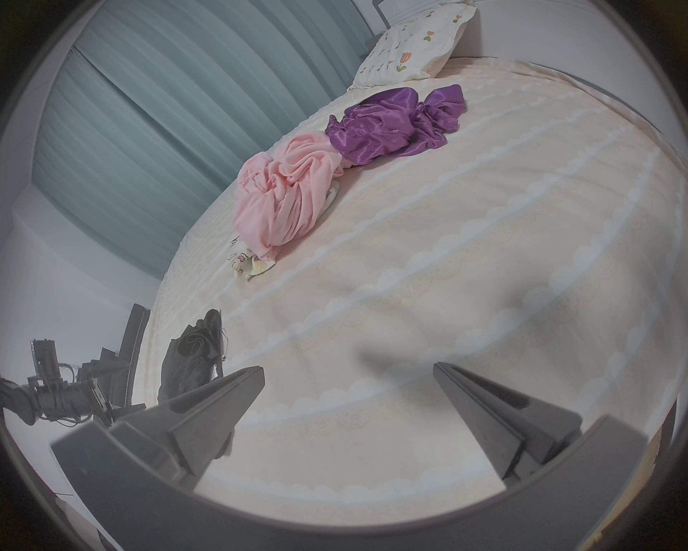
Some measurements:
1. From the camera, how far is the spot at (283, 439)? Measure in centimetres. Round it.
Roughly 13 cm.
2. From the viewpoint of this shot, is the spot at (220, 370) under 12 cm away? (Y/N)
N
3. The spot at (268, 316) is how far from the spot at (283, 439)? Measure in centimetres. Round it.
roughly 14 cm
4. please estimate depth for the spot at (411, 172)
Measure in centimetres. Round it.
It's 21 cm away.
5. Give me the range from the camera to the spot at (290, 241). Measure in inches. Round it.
It's roughly 11 in from the lens.
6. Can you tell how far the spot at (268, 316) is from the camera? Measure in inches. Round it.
The spot at (268, 316) sits about 9 in away.
